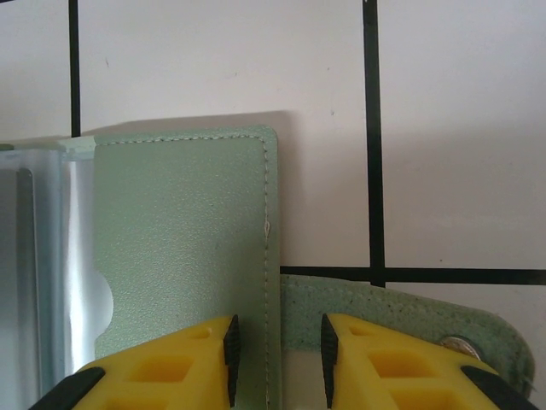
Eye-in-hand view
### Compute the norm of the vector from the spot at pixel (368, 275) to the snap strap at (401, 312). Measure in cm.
They're about 1.2 centimetres apart.

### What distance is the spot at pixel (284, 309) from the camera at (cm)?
It's about 9.7 centimetres away.

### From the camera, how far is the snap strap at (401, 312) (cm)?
Looks like 8.8 centimetres.

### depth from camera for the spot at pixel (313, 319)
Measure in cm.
I'd estimate 9.5 centimetres.

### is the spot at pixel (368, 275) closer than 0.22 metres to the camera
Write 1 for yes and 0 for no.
1

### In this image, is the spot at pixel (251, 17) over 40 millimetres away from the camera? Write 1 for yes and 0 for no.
1

